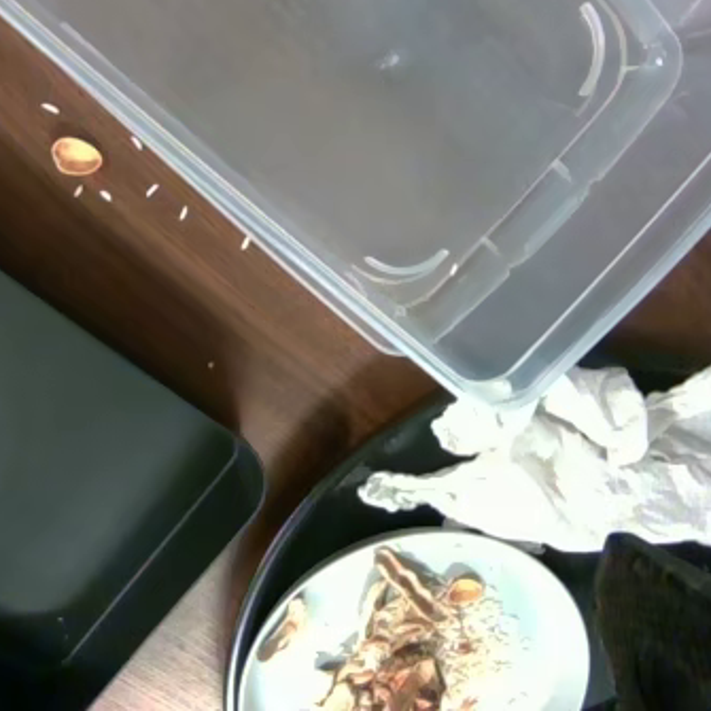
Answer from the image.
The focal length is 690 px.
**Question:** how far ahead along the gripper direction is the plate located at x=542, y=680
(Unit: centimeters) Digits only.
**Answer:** 17.8

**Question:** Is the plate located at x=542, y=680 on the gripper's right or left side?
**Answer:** right

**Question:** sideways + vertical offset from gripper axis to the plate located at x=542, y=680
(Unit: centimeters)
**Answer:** 14.8 to the right / 26.0 down

